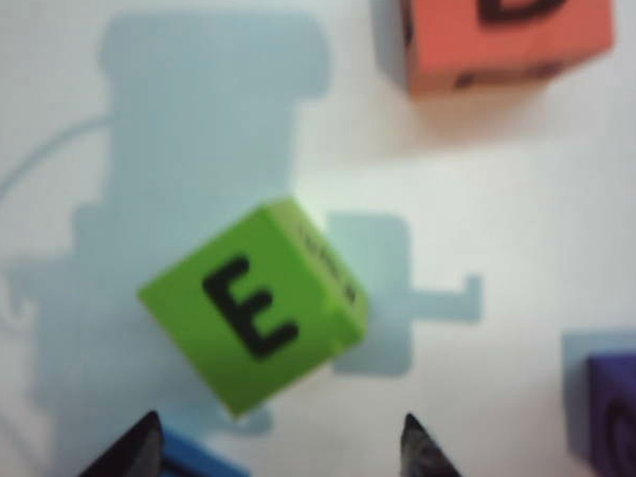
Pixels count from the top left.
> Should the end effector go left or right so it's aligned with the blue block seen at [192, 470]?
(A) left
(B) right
A
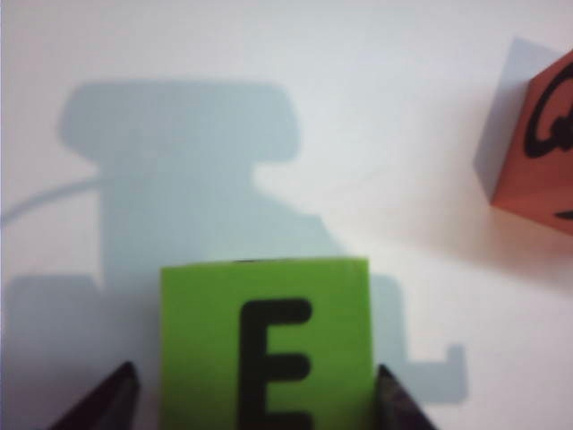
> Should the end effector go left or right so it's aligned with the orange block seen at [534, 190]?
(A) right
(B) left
A
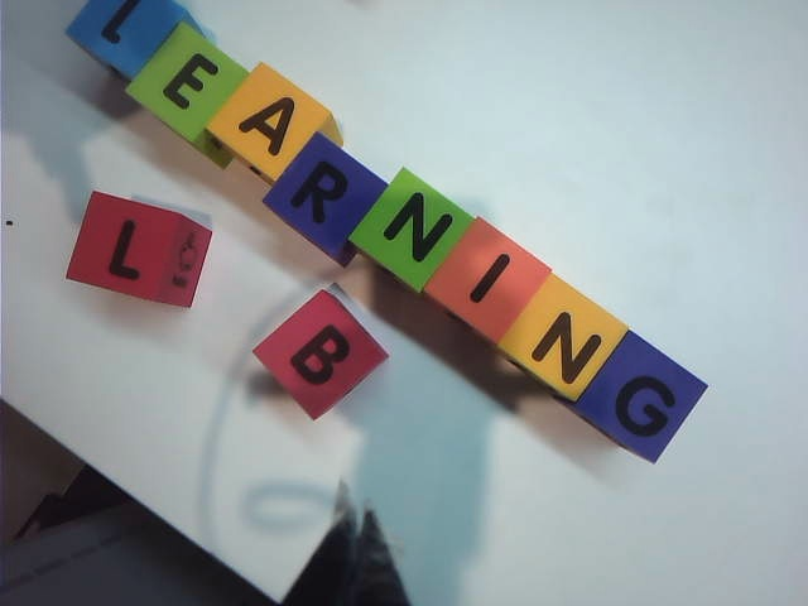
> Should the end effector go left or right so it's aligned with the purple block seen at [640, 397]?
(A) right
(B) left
A
